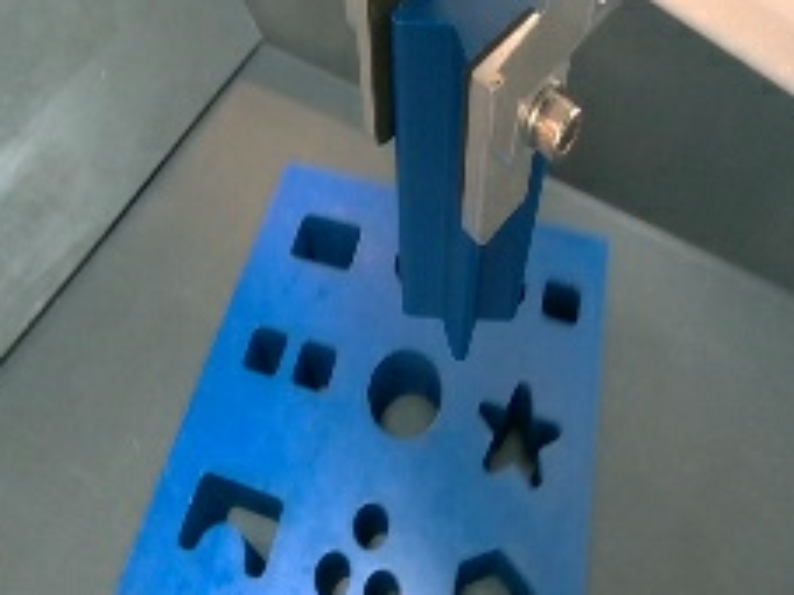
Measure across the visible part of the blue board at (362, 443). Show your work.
Real size ≈ 22.5 cm
Edges: (194, 402), (588, 499)
Apparent size = √((588 - 194)² + (499 - 402)²) = 406 px
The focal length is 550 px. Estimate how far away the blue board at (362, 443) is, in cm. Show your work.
Distance from the camera = focal length × real size / apparent size = 550 × 22.5 / 406 = 30.5 cm
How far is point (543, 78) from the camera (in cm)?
11.4
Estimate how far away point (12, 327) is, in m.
0.40
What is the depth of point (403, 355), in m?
0.33
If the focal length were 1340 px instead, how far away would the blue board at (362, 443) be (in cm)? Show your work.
Distance from the camera = focal length × real size / apparent size = 1340 × 22.5 / 406 = 74.3 cm
